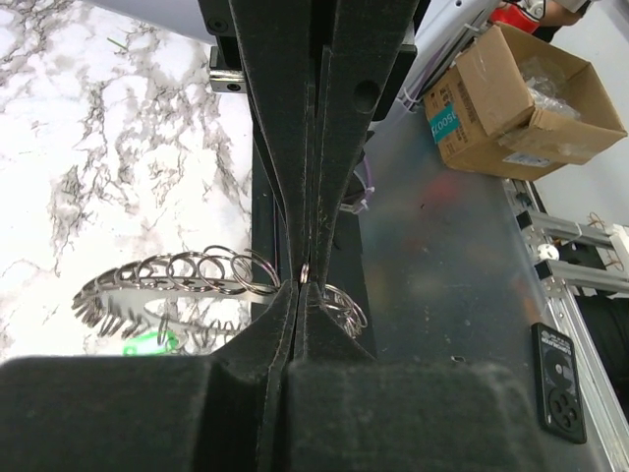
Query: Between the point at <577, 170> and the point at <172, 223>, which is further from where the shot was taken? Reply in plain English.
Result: The point at <577, 170> is further.
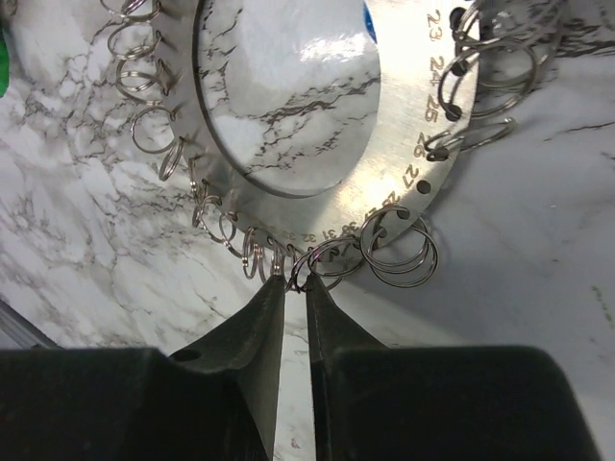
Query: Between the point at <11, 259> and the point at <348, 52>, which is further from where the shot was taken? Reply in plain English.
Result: The point at <11, 259> is further.
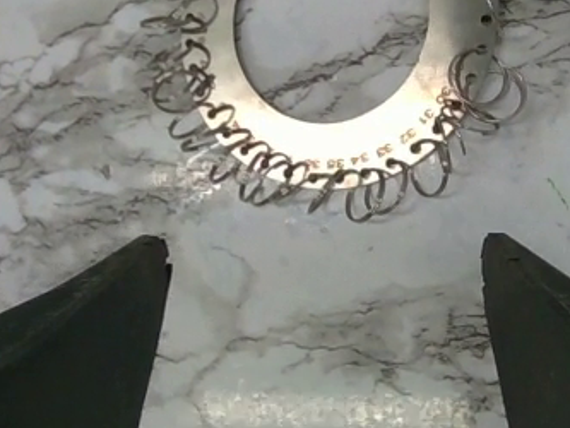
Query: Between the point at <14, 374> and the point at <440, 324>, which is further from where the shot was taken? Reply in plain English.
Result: The point at <440, 324> is further.
